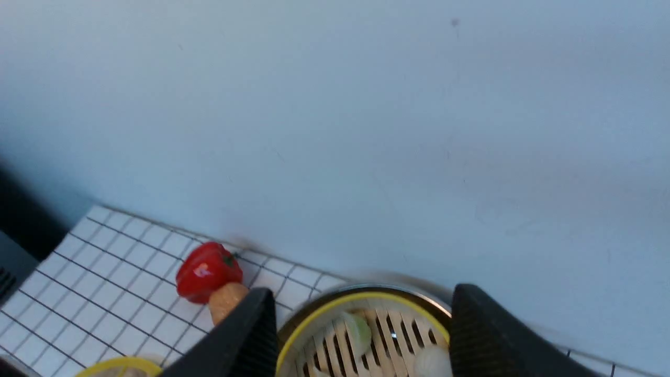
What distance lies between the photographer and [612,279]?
17.75 inches

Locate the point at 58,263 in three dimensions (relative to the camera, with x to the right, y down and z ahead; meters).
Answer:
(-0.527, 0.122, 0.879)

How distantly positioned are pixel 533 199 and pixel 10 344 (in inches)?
32.80

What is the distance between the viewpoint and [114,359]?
27.50 inches

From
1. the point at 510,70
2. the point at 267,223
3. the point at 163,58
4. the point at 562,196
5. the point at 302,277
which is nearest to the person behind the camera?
the point at 510,70

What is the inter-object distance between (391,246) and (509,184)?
197 millimetres

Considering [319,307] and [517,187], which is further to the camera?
[319,307]

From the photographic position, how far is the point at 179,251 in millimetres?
830

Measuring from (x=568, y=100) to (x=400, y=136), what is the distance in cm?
14.5

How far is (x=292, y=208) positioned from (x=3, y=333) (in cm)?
57.5

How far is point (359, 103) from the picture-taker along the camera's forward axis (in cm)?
42.1

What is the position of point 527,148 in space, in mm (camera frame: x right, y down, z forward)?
(146, -39, 379)

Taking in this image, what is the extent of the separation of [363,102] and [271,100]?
0.341 feet

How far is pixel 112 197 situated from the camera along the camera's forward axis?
34.88 inches

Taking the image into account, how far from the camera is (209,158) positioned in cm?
61.2

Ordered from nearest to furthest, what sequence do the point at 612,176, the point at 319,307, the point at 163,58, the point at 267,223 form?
the point at 612,176 → the point at 163,58 → the point at 319,307 → the point at 267,223

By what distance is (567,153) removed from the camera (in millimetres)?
367

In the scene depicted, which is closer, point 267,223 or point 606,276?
point 606,276

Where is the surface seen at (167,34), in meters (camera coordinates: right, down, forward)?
(-0.171, -0.156, 0.459)

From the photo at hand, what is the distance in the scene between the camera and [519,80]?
1.103 ft

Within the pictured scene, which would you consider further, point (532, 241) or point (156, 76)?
point (156, 76)

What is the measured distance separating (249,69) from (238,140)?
0.394 ft

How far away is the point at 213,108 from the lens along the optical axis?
0.52m
